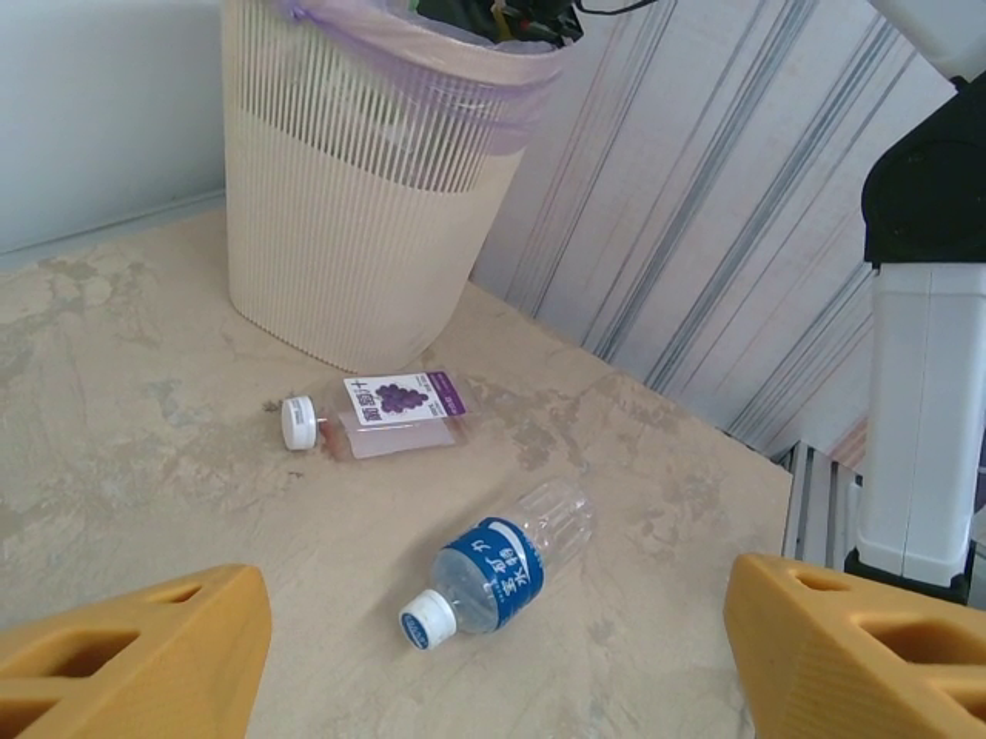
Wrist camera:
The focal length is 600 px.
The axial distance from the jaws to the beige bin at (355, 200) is 37 centimetres.
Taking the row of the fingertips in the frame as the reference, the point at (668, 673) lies below it.
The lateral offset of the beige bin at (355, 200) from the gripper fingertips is 10 centimetres to the left.
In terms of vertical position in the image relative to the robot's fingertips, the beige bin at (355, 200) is further up.
